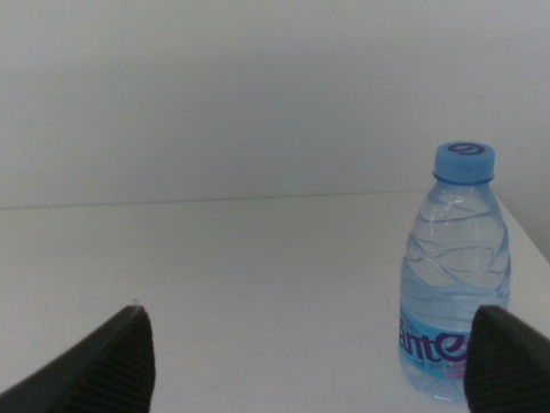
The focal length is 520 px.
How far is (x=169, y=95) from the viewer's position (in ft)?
1.975

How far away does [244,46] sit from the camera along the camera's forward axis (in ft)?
1.877

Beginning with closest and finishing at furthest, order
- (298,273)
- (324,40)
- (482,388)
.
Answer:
(482,388) → (298,273) → (324,40)

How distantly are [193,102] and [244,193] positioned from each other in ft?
0.421

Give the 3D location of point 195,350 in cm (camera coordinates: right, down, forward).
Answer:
(-6.0, 10.8, 39.1)

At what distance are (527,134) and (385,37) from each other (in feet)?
0.671

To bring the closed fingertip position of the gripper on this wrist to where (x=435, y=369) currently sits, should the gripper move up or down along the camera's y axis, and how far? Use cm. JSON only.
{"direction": "down", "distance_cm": 6.8}

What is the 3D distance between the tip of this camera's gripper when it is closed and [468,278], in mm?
198

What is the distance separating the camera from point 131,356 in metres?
0.103

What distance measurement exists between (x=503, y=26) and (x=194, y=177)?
1.275 feet

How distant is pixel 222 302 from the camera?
0.446 meters

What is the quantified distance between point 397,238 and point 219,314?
21.2cm

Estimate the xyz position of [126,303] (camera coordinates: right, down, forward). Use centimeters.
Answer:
(-12.8, 8.4, 45.1)

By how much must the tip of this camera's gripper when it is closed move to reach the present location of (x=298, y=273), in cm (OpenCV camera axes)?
(1.3, 3.1, 36.3)

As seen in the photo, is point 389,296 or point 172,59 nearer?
point 389,296

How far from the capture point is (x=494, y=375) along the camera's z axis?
10.4 centimetres

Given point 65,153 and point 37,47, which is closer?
point 37,47

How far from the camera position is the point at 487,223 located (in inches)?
11.16

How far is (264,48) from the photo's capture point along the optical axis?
1.878 ft

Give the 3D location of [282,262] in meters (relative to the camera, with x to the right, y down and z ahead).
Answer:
(0.007, 0.054, 0.501)

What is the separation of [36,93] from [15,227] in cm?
15.6

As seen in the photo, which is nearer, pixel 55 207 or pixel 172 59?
pixel 172 59

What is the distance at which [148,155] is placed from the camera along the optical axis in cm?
63.6

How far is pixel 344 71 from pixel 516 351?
0.517 metres

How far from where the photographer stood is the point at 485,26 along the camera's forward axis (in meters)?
0.550

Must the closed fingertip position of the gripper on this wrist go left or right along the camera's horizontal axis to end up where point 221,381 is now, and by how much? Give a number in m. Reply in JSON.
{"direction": "left", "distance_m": 0.045}

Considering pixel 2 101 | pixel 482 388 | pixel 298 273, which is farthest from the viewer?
pixel 2 101
